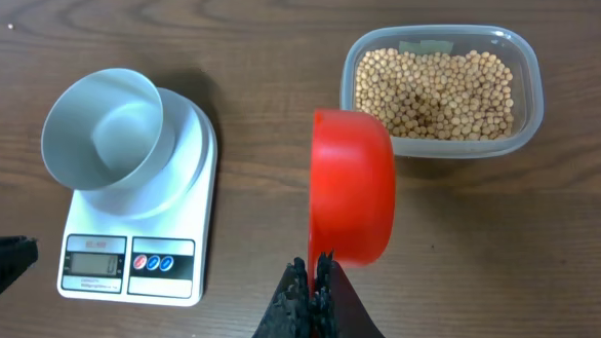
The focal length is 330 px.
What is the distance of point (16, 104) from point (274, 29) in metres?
0.348

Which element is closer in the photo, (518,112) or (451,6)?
(518,112)

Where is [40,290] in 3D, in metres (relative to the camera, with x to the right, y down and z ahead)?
(-0.277, 0.129, 0.352)

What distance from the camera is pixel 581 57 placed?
1.125 feet

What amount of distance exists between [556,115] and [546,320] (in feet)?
0.639

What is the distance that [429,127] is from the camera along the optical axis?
289 millimetres

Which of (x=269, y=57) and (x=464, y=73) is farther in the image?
(x=269, y=57)

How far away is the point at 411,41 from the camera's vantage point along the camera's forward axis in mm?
303

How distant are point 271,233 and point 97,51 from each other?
33.9 cm

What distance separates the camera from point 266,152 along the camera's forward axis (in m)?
0.362

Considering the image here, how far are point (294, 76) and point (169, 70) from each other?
15.8cm

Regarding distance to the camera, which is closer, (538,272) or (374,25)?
(538,272)

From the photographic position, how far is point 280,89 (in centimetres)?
38.2

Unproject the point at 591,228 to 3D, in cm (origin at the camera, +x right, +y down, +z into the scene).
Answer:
(26.2, 5.4, 29.4)

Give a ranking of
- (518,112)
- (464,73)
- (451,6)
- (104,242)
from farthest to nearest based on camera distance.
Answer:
(451,6) > (104,242) > (464,73) > (518,112)

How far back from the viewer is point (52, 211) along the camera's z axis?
0.378 m

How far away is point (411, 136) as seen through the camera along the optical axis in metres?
0.286

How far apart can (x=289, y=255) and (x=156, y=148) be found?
15.8 cm

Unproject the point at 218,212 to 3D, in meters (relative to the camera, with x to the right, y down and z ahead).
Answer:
(-0.085, 0.045, 0.349)

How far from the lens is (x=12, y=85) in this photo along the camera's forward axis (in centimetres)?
44.3

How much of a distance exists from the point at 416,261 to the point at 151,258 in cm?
25.5

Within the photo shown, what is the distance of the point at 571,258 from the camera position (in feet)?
0.950

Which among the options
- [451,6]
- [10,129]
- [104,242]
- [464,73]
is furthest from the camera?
[10,129]
